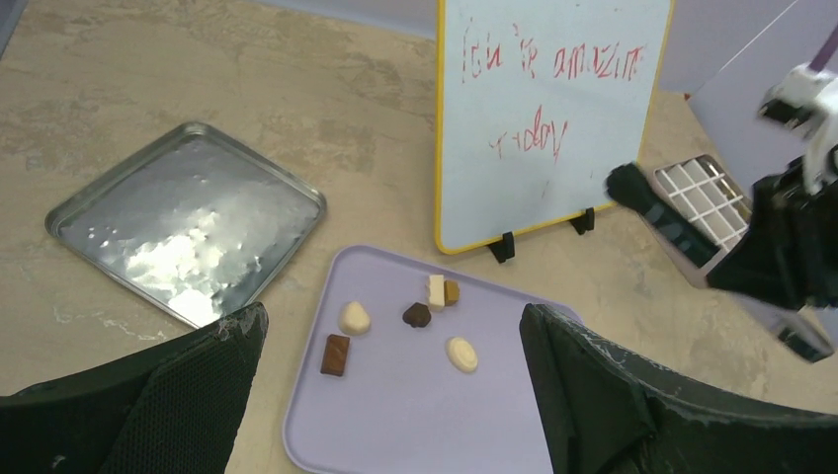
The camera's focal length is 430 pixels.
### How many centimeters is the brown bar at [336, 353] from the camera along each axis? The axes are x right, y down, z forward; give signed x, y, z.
(-8.1, 10.1, 38.4)

